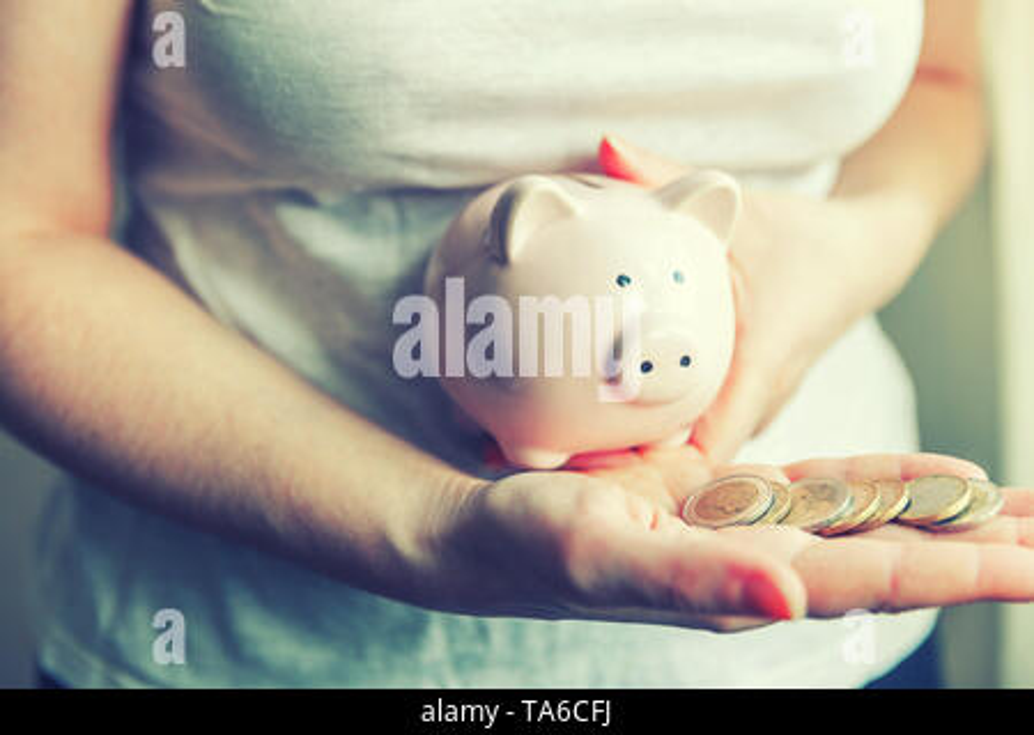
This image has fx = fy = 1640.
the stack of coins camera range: 44.6 centimeters
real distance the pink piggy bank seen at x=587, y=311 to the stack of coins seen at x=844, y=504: 8.8 centimeters
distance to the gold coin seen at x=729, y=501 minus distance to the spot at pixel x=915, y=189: -15.2 centimeters
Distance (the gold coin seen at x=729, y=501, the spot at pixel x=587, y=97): 13.2 centimeters
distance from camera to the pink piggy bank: 44.4 centimeters
